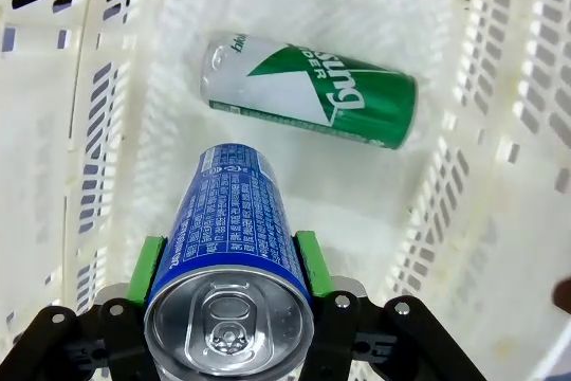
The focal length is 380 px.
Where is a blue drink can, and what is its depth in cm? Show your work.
Position in the image: (233, 230)
Edges: (159, 264), (299, 264)
Span in the image = 299 − 159 = 140 px
True span ≈ 4.4 cm
Distance = focal length × true span / span in the image = 380 × 4.4 / 140 = 11.9 cm
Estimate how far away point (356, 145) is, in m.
0.276
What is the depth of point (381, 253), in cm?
29.4
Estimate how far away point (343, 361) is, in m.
0.078
